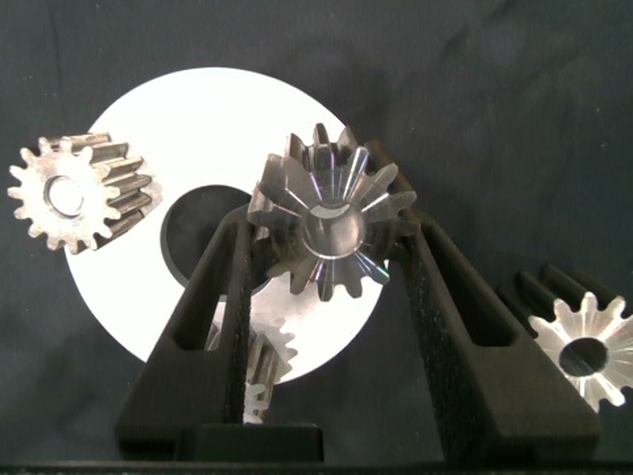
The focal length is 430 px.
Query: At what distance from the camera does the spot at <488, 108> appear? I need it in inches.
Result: Roughly 6.6 inches
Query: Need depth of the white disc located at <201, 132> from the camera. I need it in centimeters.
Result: Roughly 16.5 centimeters
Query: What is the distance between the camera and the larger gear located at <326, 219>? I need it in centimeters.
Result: Roughly 10.2 centimeters
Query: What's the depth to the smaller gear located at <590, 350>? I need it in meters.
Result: Roughly 0.164 meters
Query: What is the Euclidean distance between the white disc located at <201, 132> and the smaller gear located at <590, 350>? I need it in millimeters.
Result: Roughly 168 millimeters
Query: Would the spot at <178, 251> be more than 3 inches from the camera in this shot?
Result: Yes
